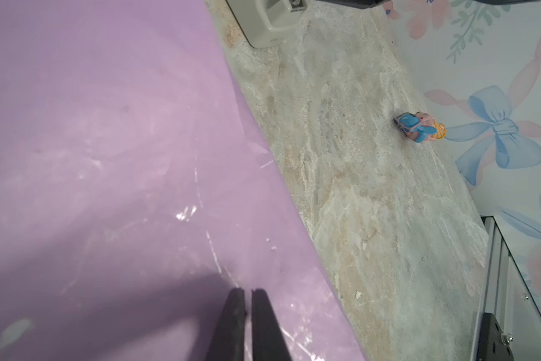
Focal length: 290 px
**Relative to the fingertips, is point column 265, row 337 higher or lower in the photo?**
Lower.

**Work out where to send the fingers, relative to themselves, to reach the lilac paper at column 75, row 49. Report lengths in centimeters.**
4 cm to the left, 7 cm up and 1 cm forward.

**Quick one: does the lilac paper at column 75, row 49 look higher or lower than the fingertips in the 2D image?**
Higher.

